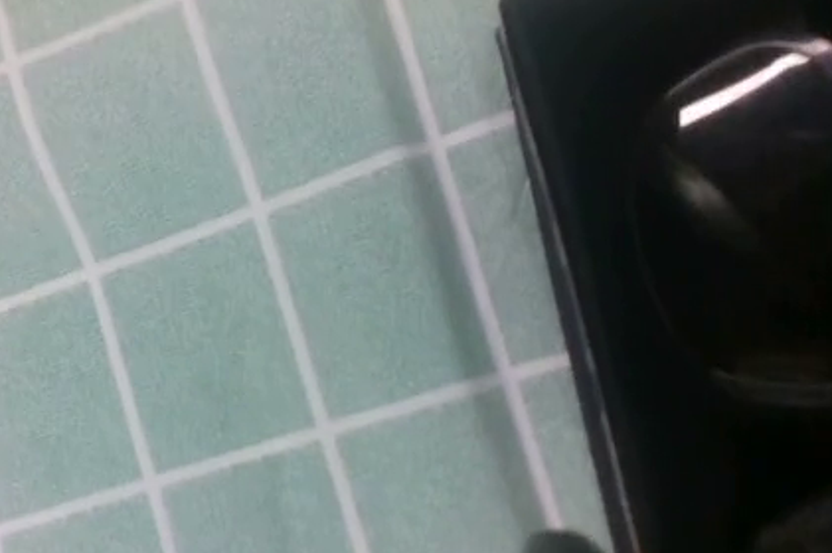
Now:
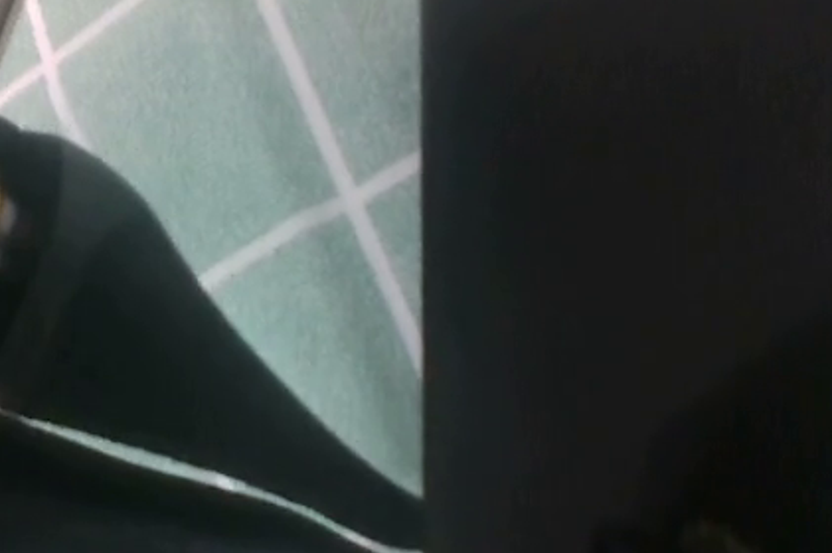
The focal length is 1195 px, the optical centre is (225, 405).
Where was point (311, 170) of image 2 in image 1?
[409, 117]
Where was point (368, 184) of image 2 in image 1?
[451, 136]
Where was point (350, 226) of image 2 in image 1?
[434, 164]
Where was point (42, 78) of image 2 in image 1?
[178, 9]
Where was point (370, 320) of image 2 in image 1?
[444, 236]
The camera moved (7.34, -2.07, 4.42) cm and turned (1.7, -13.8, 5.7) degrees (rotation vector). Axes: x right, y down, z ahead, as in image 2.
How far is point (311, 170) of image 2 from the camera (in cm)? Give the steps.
Match in image 1: (409, 117)
Lens distortion: small
Without the rotation = (409, 117) rotated by (-1.7, 13.8, -5.7) degrees = (688, 104)
Disparity in x = 688 − 311 = 377 px
Pixels from centre = 688 − 225 = 463 px
Depth = (focal length × move right − pixels from centre × move ahead) ÷ disparity = (1195 × 7.34 − 463 × 4.42) ÷ 377 = (8771.3 − 2046.46) ÷ 377 = 6724.84 ÷ 377 = 17.8 cm
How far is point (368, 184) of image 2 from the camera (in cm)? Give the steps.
Match in image 1: (451, 136)
Lens distortion: small
Without the rotation = (451, 136) rotated by (-1.7, 13.8, -5.7) degrees = (737, 117)
Disparity in x = 737 − 368 = 369 px
Pixels from centre = 737 − 225 = 512 px
Depth = (focal length × move right − pixels from centre × move ahead) ÷ disparity = (1195 × 7.34 − 512 × 4.42) ÷ 369 = (8771.3 − 2263.04) ÷ 369 = 6508.26 ÷ 369 = 17.6 cm
